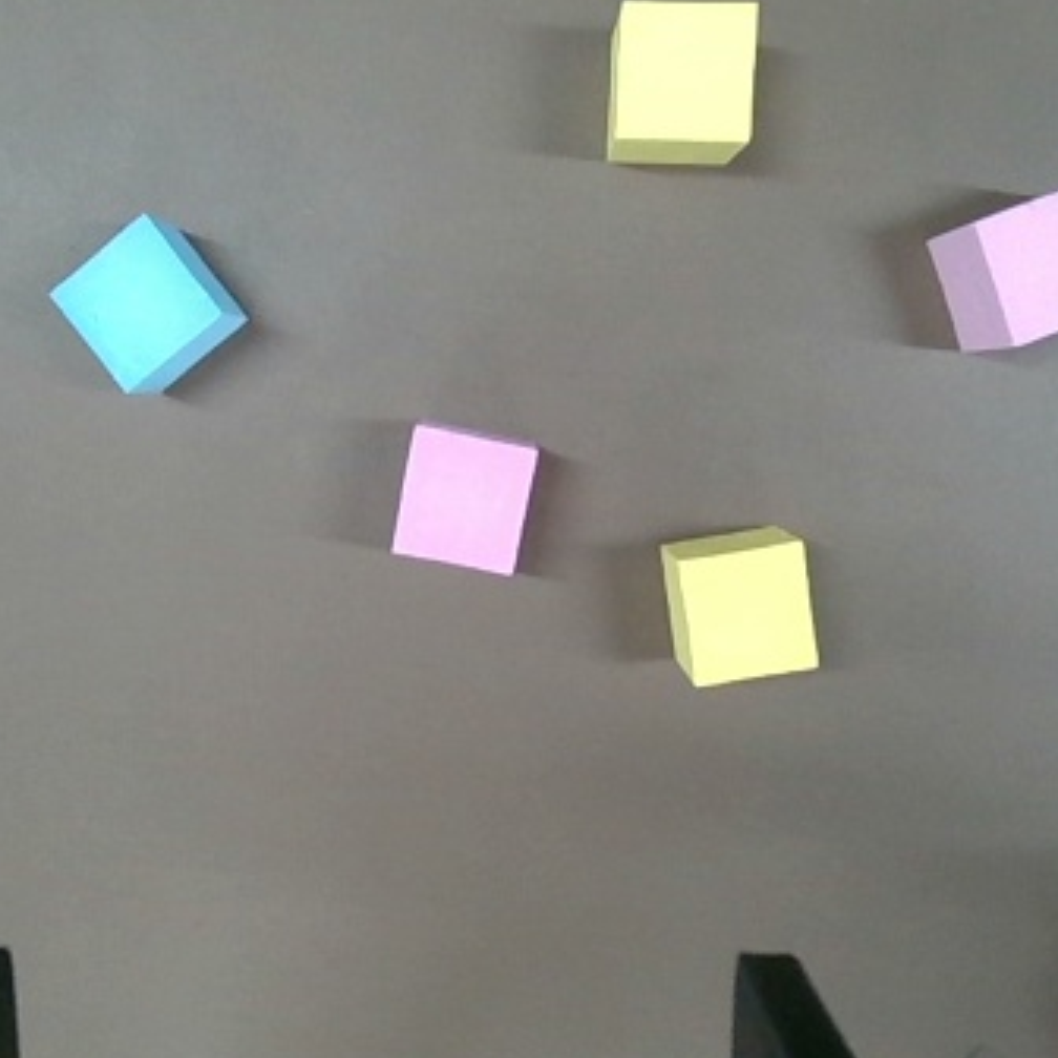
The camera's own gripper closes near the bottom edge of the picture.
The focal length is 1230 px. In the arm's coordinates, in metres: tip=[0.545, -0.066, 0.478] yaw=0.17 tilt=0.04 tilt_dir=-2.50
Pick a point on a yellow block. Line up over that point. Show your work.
Yellow block: at (738, 593)
Going straight down, the gripper lands at: (468, 579)
Error right in the image ≈ 0.130 m
Error up in the image ≈ -0.002 m
Image right, in the arm's axes = (cos(yaw), sin(yaw)) = (cos(0.17), sin(0.17)) = (0.986, 0.169)
Image up, in the arm's axes = (-sin(yaw), cos(yaw)) = (-0.169, 0.986)
Move = error right × image right + error up × image up = 0.130 × (0.986, 0.169) + (-0.002) × (-0.169, 0.986) = (0.129, 0.020) m
Target = tip + move = (0.545, -0.066) + (0.129, 0.020) = (0.674, -0.046) m
Length of the move = √(0.129² + 0.020²) = 0.131 m
Already lined up (within 0.02 m)? 0.131 ≥ 0.02, so no
